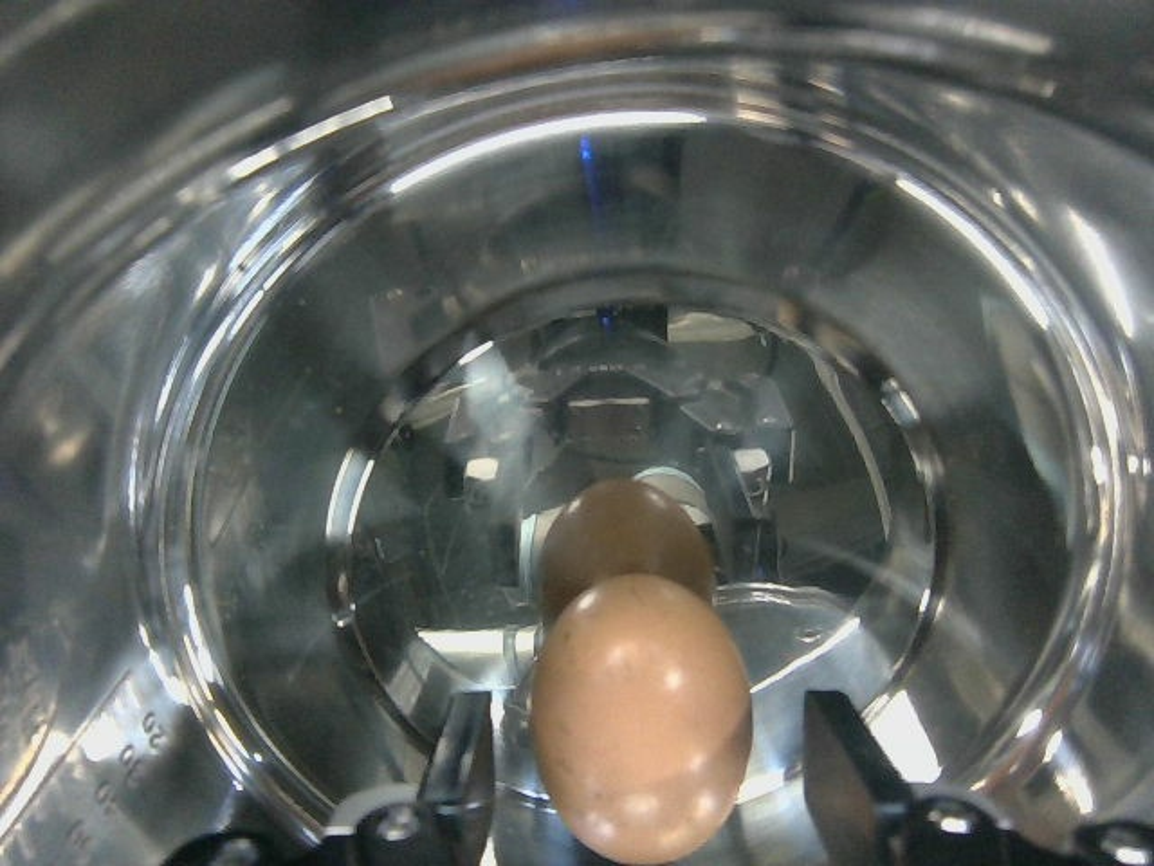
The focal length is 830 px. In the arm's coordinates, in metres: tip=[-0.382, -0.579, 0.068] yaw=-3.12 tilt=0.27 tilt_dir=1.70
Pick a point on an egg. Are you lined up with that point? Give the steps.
Egg: at (639, 708)
Where the gripper would land: (646, 735)
Gap right in the image ≈ -0.005 m
Gap up in the image ≈ 0.023 m
Image right, in the arm's axes = (cos(yaw), sin(yaw)) = (cos(-3.12), sin(-3.12)) = (-1.000, -0.022)
Image up, in the arm's axes = (-sin(yaw), cos(yaw)) = (0.022, -1.000)
Move = gap right × image right + gap up × image up = -0.005 × (-1.000, -0.022) + 0.023 × (0.022, -1.000) = (0.006, -0.023) m
Goal = tip + move = (-0.382, -0.579) + (0.006, -0.023) = (-0.376, -0.602) m
Distance to move = √(0.006² + (-0.023)²) = 0.024 m
Lined up (within 0.02 m)? 0.024 ≥ 0.02, so no
